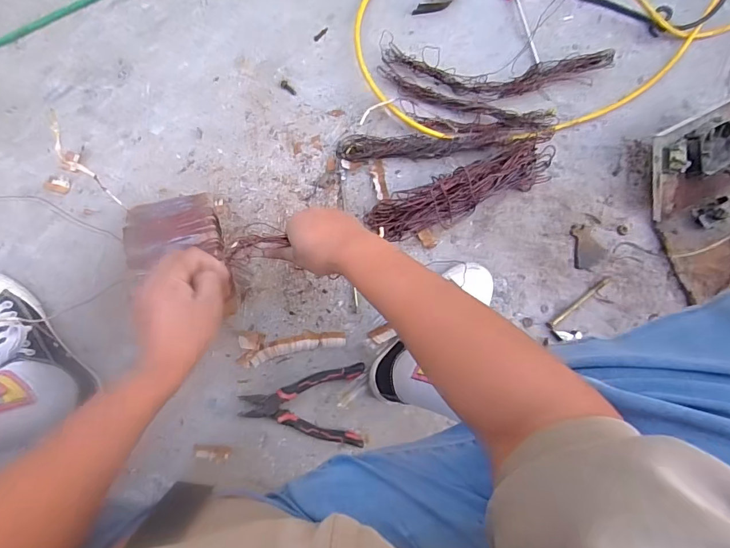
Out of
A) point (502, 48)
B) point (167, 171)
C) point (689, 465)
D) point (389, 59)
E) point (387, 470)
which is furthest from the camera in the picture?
point (502, 48)

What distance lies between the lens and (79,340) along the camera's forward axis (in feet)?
1.770

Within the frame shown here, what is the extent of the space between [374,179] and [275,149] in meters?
0.160

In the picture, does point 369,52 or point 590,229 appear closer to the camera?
point 369,52

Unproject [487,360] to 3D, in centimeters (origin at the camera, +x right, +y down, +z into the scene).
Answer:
(8.0, 5.8, 28.9)

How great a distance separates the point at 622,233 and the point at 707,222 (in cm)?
13.7

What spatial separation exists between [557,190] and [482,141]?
0.166 meters

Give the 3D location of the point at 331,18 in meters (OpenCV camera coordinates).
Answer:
(-0.056, -0.399, 0.645)

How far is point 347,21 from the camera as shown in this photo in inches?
25.51

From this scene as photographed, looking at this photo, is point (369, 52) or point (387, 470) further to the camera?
point (369, 52)

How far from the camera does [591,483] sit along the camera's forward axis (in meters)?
0.197

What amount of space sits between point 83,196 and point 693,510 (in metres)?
0.683

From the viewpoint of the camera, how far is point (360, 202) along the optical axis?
65.4 centimetres

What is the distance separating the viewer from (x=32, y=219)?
535 millimetres

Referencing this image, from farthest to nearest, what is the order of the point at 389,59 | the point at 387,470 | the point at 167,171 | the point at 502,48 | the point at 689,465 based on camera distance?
the point at 502,48, the point at 389,59, the point at 167,171, the point at 387,470, the point at 689,465

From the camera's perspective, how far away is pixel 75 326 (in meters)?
0.535

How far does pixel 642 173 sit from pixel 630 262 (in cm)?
15.4

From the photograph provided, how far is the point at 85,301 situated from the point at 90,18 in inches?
16.15

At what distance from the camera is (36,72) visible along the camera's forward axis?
53.8 centimetres

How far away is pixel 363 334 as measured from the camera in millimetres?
635

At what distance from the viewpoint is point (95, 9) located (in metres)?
0.561

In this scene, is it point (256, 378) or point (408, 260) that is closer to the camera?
point (408, 260)

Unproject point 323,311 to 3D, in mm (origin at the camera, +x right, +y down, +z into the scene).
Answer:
(-67, 58, 635)
